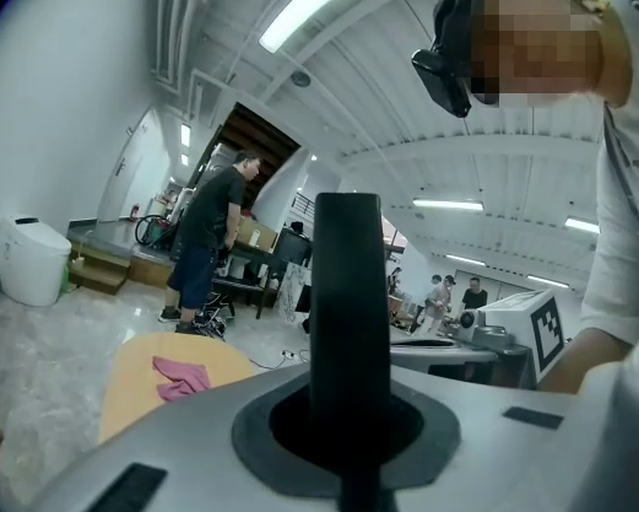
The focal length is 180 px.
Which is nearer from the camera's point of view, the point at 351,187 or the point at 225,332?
the point at 225,332

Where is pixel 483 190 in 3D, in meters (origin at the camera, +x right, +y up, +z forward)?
(2.423, 1.029, 2.111)

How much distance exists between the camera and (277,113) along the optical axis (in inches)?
85.78

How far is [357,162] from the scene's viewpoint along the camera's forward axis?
2.772m

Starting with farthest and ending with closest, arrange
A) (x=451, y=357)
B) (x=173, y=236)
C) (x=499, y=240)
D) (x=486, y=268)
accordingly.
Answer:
(x=486, y=268), (x=499, y=240), (x=173, y=236), (x=451, y=357)

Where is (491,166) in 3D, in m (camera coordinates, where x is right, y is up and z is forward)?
(2.103, 1.176, 1.654)

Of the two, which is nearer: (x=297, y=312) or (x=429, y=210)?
(x=297, y=312)

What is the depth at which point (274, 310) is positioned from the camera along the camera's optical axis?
108.36 inches

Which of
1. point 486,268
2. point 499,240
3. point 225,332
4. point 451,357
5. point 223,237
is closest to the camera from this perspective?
point 451,357

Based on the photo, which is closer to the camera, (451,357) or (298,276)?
(451,357)

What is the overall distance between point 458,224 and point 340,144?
2980 millimetres

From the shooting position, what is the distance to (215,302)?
1.747 metres

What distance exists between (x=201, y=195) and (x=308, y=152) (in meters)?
2.284

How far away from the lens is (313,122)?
7.893 feet

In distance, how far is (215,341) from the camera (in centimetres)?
71.5

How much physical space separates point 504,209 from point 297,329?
3.735 meters

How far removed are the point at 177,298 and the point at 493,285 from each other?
22.307 ft

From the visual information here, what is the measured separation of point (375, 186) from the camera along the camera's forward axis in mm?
3514

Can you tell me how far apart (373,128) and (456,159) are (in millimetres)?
1160

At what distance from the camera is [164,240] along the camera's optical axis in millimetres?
2367

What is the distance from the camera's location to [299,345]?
6.200 feet

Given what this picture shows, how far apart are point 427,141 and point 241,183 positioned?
6.998 feet

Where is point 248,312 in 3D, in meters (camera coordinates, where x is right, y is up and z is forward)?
(-0.933, -0.722, 2.284)
